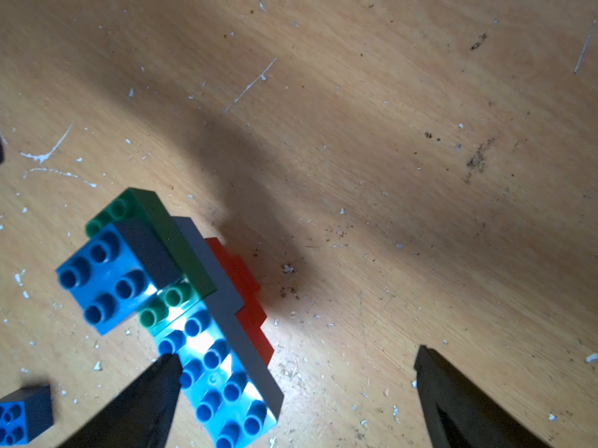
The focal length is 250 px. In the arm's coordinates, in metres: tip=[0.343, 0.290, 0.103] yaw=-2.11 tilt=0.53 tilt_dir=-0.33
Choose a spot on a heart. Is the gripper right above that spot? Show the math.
Heart: at (181, 303)
Going straight down, the gripper lands at: (306, 303)
Offset right in the picture ≈ -0.052 m
Offset up in the picture ≈ 0.018 m
Picture right, in the arm's axes = (cos(yaw), sin(yaw)) = (cos(-2.11), sin(-2.11)) = (-0.513, -0.858)
Picture up, in the arm's axes = (-sin(yaw), cos(yaw)) = (0.858, -0.513)
Move = offset right × picture right + offset up × picture up = -0.052 × (-0.513, -0.858) + 0.018 × (0.858, -0.513) = (0.042, 0.035) m
New position = tip + move = (0.343, 0.290) + (0.042, 0.035) = (0.385, 0.325) m
Distance to move = √(0.042² + 0.035²) = 0.055 m
Lined up (within 0.02 m)? 0.055 ≥ 0.02, so no
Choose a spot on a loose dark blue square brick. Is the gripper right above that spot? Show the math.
Loose dark blue square brick: at (20, 421)
Going straight down, the gripper lands at: (306, 303)
Offset right in the picture ≈ -0.223 m
Offset up in the picture ≈ -0.091 m
Picture right, in the arm's axes = (cos(yaw), sin(yaw)) = (cos(-2.11), sin(-2.11)) = (-0.513, -0.858)
Picture up, in the arm's axes = (-sin(yaw), cos(yaw)) = (0.858, -0.513)
Move = offset right × picture right + offset up × picture up = -0.223 × (-0.513, -0.858) + (-0.091) × (0.858, -0.513) = (0.036, 0.238) m
New position = tip + move = (0.343, 0.290) + (0.036, 0.238) = (0.379, 0.528) m
Distance to move = √(0.036² + 0.238²) = 0.241 m
Lined up (within 0.02 m)? 0.241 ≥ 0.02, so no
